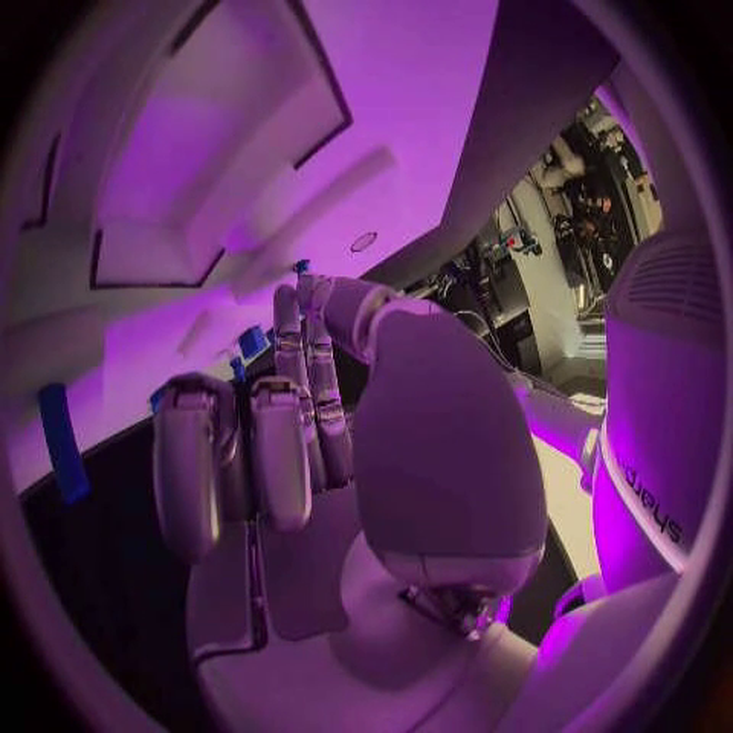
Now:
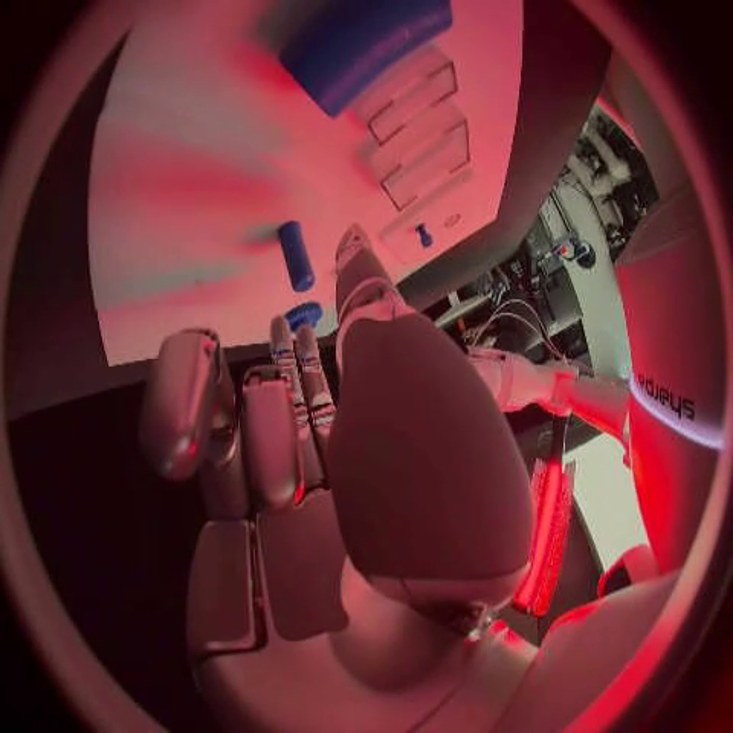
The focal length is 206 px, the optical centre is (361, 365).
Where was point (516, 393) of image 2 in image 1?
hidden
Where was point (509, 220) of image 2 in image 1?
[457, 224]
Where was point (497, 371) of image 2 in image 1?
hidden
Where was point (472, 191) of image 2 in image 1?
[397, 191]
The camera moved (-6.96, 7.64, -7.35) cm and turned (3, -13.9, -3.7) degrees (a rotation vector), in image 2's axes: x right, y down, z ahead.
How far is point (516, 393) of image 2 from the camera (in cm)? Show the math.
Match in image 1: hidden, so can't triangulate
Depth ~ 41.8 cm
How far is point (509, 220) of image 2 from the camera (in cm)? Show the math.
Match in image 1: (457, 224)
Lens distortion: too large to triangulate
Depth ~ 29.4 cm
